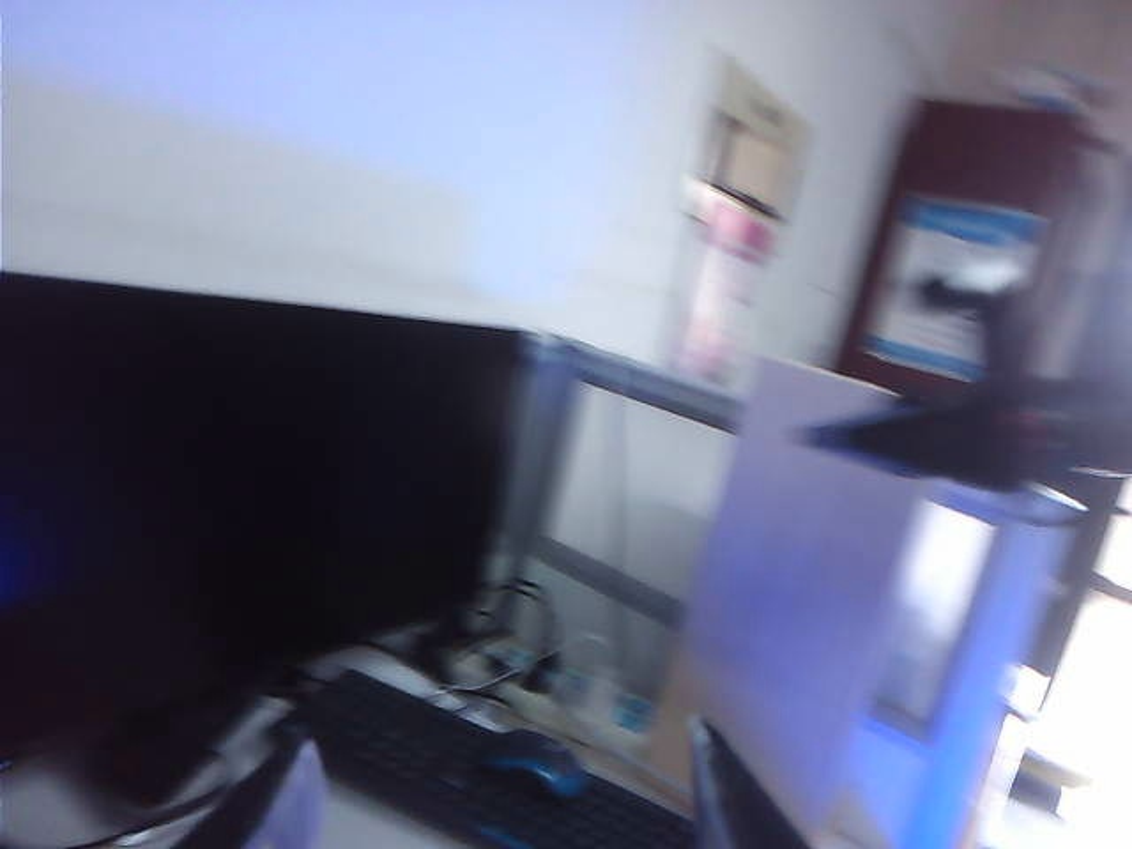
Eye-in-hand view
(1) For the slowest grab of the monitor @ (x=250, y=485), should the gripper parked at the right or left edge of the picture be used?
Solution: right
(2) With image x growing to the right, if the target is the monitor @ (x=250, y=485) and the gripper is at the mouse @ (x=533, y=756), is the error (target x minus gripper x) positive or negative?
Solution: negative
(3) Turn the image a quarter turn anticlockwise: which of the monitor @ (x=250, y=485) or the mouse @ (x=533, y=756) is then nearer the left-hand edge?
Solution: the monitor
